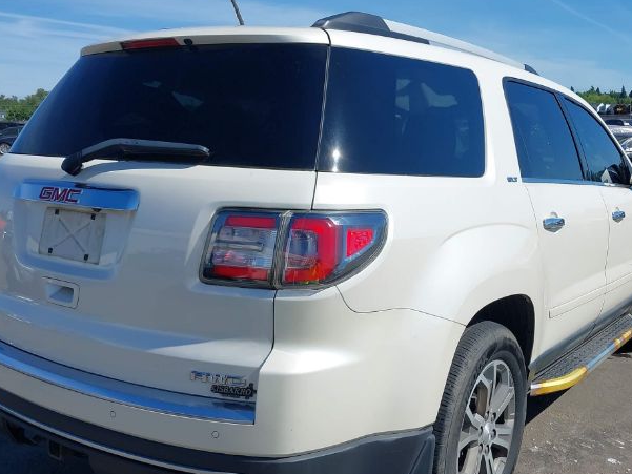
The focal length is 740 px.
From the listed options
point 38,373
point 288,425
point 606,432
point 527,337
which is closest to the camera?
point 288,425

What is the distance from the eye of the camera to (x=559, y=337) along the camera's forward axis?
3.81m

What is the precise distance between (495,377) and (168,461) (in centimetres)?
144

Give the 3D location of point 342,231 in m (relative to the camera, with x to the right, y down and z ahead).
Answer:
(0.08, -0.02, 2.31)

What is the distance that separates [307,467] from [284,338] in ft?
1.33

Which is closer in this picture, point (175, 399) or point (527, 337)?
point (175, 399)

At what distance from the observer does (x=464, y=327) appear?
2.65 metres

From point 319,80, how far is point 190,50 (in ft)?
1.77

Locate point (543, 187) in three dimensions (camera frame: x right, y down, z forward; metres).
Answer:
(1.09, -0.24, 3.50)

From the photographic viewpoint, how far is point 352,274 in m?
2.31

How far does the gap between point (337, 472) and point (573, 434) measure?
232 cm

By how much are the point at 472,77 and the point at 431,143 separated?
0.57 m

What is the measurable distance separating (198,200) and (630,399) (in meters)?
3.54

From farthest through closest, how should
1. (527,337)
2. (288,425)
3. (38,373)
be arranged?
1. (527,337)
2. (38,373)
3. (288,425)

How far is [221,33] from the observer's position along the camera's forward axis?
269 cm

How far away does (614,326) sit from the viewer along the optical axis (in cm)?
477

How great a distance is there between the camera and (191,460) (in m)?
2.28

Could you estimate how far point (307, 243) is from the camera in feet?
7.44

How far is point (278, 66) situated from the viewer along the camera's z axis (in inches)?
101

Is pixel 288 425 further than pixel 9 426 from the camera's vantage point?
No

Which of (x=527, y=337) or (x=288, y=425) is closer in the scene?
(x=288, y=425)

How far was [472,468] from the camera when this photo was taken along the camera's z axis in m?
2.99

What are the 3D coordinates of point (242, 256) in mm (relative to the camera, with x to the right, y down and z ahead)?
(-227, 62, 2295)
